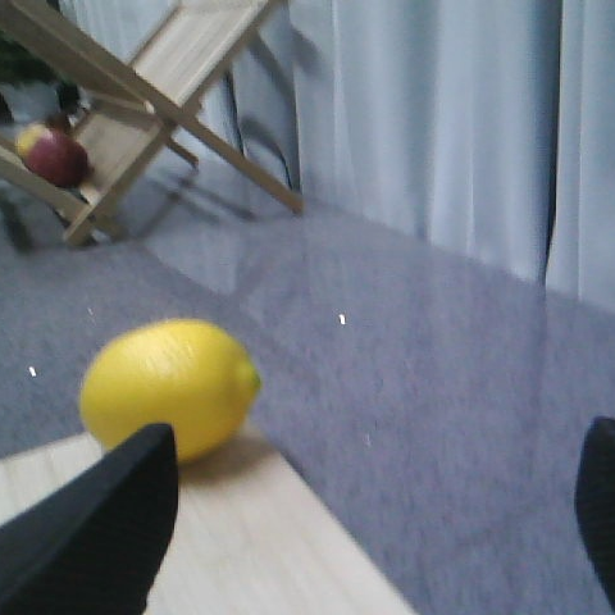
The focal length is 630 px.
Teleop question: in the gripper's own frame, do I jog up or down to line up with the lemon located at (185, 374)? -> down
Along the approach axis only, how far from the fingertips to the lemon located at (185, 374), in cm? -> 15.5 centimeters
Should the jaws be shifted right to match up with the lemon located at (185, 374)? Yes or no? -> no
